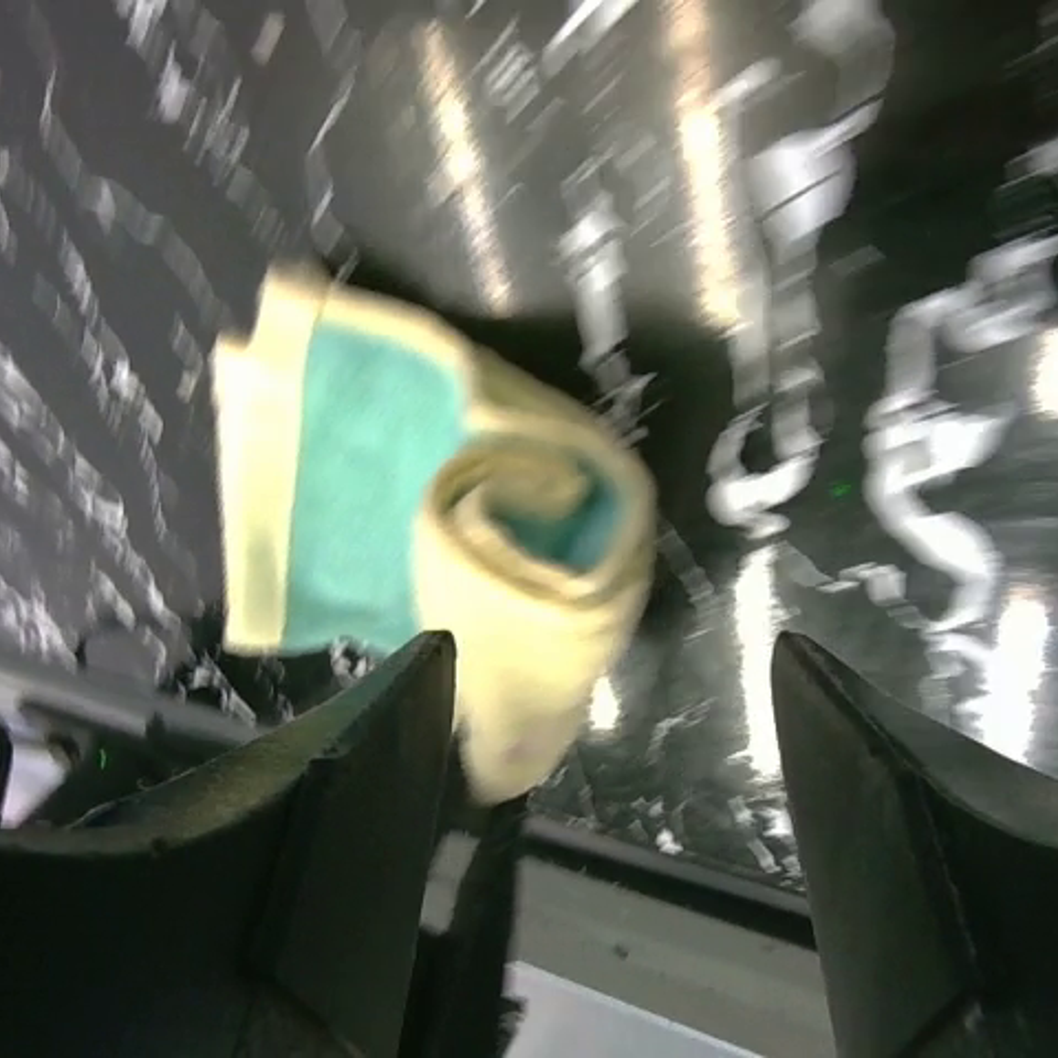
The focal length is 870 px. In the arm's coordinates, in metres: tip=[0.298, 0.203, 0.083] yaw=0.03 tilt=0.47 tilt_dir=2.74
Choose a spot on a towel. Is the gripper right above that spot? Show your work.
Towel: pixel (336, 497)
Spot straight below the gripper: (747, 436)
Error right in the picture ≈ -0.111 m
Error up in the picture ≈ -0.035 m
Picture right, in the arm's axes = (cos(yaw), sin(yaw)) = (cos(0.03), sin(0.03)) = (1.000, 0.030)
Picture up, in the arm's axes = (-sin(yaw), cos(yaw)) = (-0.030, 1.000)
Move = error right × picture right + error up × picture up = -0.111 × (1.000, 0.030) + (-0.035) × (-0.030, 1.000) = (-0.110, -0.038) m
New position = tip + move = (0.298, 0.203) + (-0.110, -0.038) = (0.188, 0.165) m
Length of the move = √((-0.110)² + (-0.038)²) = 0.116 m
Lined up (within 0.02 m)? 0.116 ≥ 0.02, so no
